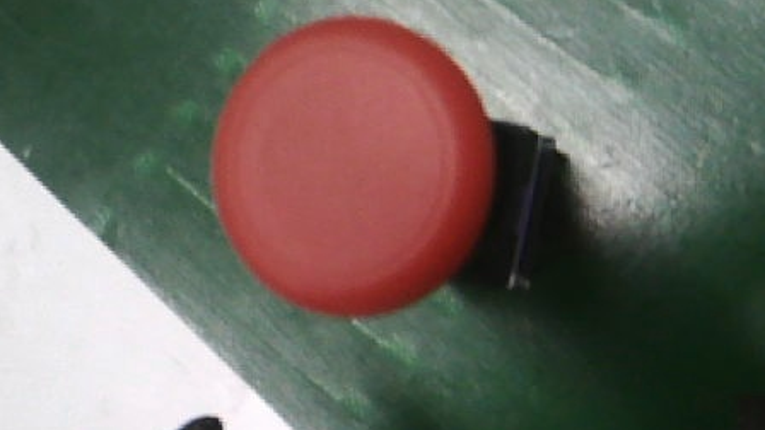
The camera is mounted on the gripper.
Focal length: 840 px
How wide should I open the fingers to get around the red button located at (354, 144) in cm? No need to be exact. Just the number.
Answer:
3
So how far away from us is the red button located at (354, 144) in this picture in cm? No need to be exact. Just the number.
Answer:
9
